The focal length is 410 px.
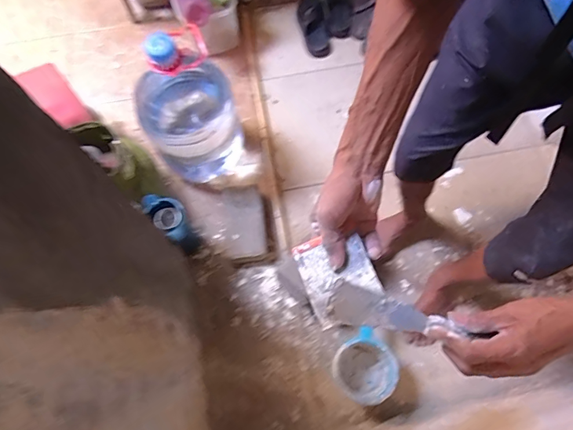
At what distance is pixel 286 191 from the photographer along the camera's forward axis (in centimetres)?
122.6

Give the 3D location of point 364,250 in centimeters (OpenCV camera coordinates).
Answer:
(8.8, 4.0, 46.8)

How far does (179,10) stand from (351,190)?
105.5cm

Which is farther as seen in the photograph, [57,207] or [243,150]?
[243,150]

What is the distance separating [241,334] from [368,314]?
0.714 m

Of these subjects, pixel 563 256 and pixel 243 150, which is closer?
pixel 563 256

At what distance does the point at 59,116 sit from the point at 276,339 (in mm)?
805

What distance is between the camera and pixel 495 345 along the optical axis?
39.1 cm

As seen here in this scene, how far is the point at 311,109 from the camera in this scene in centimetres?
131.0

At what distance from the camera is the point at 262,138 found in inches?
49.00

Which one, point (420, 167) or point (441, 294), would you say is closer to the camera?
point (420, 167)

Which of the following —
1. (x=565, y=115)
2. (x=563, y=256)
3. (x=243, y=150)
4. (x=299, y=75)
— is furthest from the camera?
(x=299, y=75)

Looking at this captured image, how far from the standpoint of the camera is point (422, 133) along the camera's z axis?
69.0 cm

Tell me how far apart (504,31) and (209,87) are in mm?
748

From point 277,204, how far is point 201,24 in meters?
0.557

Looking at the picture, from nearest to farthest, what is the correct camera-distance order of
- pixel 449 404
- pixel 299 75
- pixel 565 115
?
pixel 565 115 < pixel 449 404 < pixel 299 75

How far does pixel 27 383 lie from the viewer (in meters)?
0.324

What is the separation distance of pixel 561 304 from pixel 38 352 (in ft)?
1.576

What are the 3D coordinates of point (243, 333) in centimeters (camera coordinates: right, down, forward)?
(-11.6, 31.6, 109.2)

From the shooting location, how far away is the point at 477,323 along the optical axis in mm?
429

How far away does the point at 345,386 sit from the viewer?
0.935m

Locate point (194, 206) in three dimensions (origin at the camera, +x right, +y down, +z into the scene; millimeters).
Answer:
(-274, -26, 1214)

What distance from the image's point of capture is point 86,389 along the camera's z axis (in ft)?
1.384
